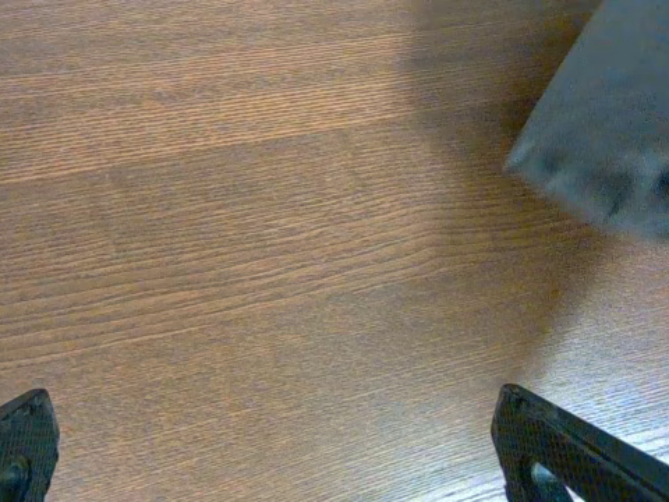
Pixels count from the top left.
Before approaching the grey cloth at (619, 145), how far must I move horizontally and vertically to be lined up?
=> It needs 172 mm right and 21 mm up.
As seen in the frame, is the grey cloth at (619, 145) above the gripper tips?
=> Yes.
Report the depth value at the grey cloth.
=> Depth: 225 mm.
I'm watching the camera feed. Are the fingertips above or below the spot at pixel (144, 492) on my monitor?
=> The fingertips appear above the spot at pixel (144, 492) in the photo.
